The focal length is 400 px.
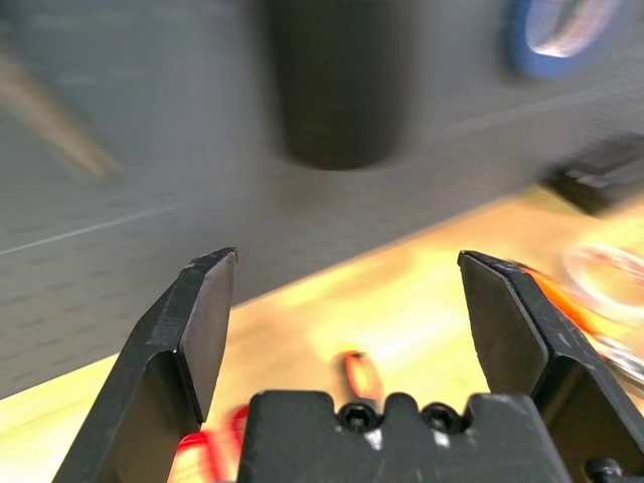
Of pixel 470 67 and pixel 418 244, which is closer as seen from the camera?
pixel 470 67

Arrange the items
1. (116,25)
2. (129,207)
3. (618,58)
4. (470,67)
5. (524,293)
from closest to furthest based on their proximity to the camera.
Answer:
(524,293) < (116,25) < (129,207) < (470,67) < (618,58)

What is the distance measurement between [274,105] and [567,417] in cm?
20.7

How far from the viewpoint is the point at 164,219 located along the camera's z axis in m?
0.242

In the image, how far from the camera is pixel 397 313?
0.345 metres

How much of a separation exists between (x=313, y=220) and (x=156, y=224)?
11.5 centimetres

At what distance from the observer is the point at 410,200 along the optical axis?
0.350 metres

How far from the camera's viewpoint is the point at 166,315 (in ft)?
0.301

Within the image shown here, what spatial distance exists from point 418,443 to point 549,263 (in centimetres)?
40.7

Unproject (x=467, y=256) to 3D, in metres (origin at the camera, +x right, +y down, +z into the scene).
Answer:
(0.043, 0.004, 0.116)

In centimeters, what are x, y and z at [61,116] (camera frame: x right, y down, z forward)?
(-11.9, -5.8, 18.2)

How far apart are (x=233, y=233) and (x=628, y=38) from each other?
0.397 metres

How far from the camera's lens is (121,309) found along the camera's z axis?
10.52 inches

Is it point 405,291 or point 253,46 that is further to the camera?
point 405,291

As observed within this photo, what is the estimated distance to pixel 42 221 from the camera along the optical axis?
207 millimetres

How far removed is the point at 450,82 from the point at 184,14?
190 millimetres

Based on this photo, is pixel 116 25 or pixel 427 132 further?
pixel 427 132

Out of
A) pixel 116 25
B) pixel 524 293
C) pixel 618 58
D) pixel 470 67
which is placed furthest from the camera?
pixel 618 58

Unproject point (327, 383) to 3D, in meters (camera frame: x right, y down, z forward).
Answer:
(0.006, 0.106, 0.296)

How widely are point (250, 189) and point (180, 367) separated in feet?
0.609

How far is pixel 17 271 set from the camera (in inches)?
8.53

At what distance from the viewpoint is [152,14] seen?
0.175 m

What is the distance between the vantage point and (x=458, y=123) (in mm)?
319
